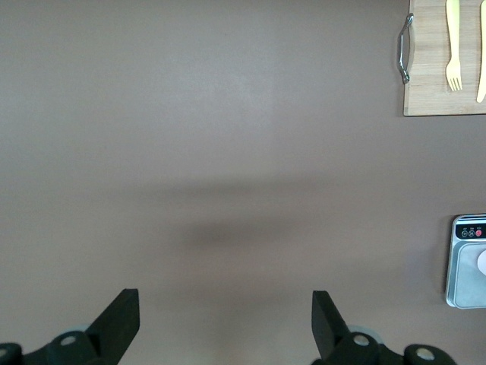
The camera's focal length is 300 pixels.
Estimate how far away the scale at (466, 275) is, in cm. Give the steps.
True size ≈ 19.7 cm
Edges: (465, 215), (465, 308)
Apparent size = 308 − 215 = 93 px
Distance from the camera = focal length × true size ÷ apparent size = 300 × 19.7 ÷ 93 = 63.5 cm
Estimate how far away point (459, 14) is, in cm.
52.7
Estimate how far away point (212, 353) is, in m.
0.642
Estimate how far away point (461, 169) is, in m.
0.585
